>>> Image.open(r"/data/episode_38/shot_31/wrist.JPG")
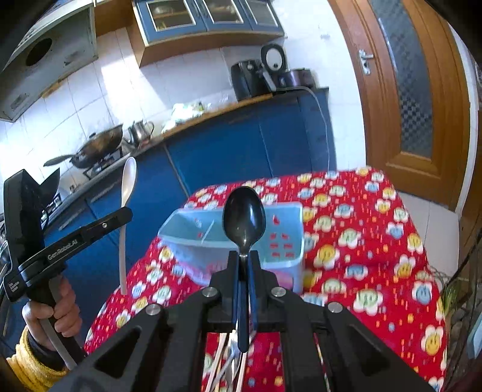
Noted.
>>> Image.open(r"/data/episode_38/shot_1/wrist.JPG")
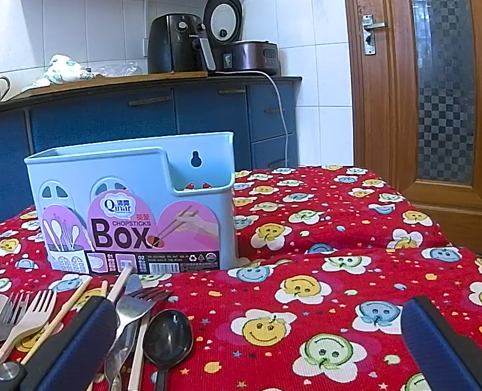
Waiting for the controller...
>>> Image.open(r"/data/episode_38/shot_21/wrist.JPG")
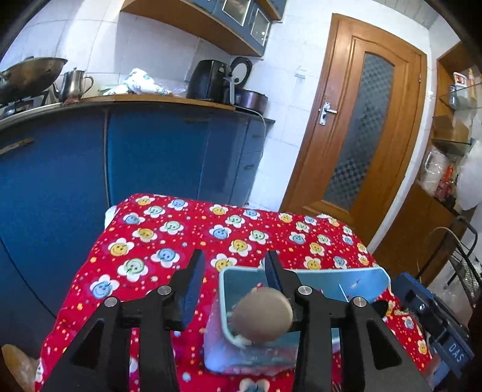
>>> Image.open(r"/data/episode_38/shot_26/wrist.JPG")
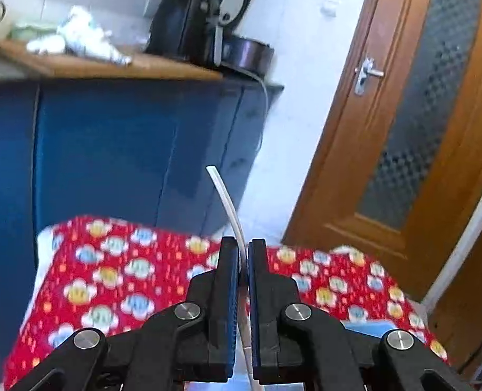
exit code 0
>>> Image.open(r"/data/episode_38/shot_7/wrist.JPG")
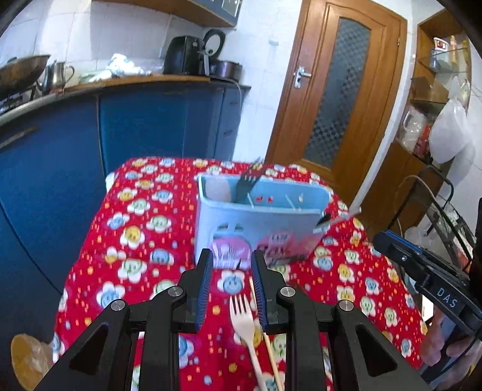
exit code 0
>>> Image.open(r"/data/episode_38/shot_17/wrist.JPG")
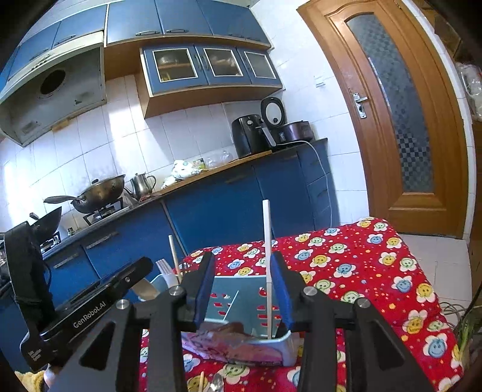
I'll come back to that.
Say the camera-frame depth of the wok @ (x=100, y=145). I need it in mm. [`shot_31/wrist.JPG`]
594

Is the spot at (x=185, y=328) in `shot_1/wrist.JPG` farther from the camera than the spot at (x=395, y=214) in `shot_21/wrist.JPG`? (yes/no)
No

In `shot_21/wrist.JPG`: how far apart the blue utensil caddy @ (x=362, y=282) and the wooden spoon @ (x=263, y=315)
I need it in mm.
172

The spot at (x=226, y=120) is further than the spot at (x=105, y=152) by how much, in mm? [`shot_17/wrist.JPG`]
466

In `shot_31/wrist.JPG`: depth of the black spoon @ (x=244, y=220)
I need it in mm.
127

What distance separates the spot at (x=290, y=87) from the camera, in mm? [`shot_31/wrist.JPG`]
1057

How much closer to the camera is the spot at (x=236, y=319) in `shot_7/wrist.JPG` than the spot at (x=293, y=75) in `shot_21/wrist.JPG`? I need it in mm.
937

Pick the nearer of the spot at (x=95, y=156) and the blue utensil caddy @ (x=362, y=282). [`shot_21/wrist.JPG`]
blue utensil caddy @ (x=362, y=282)

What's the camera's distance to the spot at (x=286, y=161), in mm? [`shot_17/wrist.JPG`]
1041

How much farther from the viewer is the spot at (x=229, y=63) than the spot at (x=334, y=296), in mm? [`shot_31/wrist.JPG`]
917

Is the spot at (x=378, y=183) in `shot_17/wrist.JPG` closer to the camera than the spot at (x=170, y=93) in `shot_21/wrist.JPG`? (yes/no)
No

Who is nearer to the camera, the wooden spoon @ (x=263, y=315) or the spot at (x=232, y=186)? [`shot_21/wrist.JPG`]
wooden spoon @ (x=263, y=315)

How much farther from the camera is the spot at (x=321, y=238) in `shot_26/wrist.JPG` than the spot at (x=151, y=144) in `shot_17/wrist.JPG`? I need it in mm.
562

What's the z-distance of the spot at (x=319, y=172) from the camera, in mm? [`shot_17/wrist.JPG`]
1241

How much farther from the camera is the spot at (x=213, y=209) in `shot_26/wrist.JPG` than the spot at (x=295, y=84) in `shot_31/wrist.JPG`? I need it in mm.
441

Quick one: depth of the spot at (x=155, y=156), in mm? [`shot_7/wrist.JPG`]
765

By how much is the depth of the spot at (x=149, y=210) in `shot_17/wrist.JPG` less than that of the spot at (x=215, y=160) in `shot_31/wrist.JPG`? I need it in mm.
153

